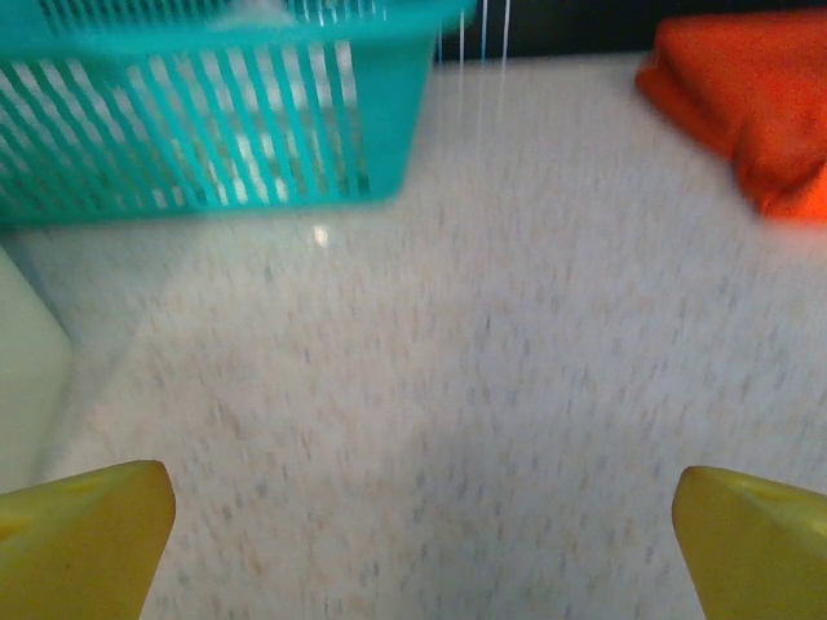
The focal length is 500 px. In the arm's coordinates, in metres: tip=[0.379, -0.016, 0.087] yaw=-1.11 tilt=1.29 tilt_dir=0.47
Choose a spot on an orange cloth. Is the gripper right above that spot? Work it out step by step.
Orange cloth: at (739, 80)
Where the gripper would land: (426, 611)
Gap right in the image ≈ 0.190 m
Gap up in the image ≈ 0.271 m
Image right, in the arm's axes = (cos(yaw), sin(yaw)) = (cos(-1.11), sin(-1.11)) = (0.445, -0.896)
Image up, in the arm's axes = (-sin(yaw), cos(yaw)) = (0.896, 0.445)
Move = gap right · image right + gap up · image up = 0.190 · (0.445, -0.896) + 0.271 · (0.896, 0.445) = (0.327, -0.050) m
Goal = tip + move = (0.379, -0.016) + (0.327, -0.050) = (0.706, -0.066) m
Distance to move = √(0.327² + (-0.050)²) = 0.331 m
Lined up (within 0.02 m)? 0.331 ≥ 0.02, so no
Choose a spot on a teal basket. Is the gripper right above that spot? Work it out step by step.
Teal basket: at (147, 109)
Where the gripper would land: (426, 611)
Gap right in the image ≈ -0.117 m
Gap up in the image ≈ 0.165 m
Image right, in the arm's axes = (cos(yaw), sin(yaw)) = (cos(-1.11), sin(-1.11)) = (0.445, -0.896)
Image up, in the arm's axes = (-sin(yaw), cos(yaw)) = (0.896, 0.445)
Move = gap right · image right + gap up · image up = -0.117 · (0.445, -0.896) + 0.165 · (0.896, 0.445) = (0.096, 0.178) m
Goal = tip + move = (0.379, -0.016) + (0.096, 0.178) = (0.475, 0.162) m
Distance to move = √(0.096² + 0.178²) = 0.202 m
Lined up (within 0.02 m)? 0.202 ≥ 0.02, so no
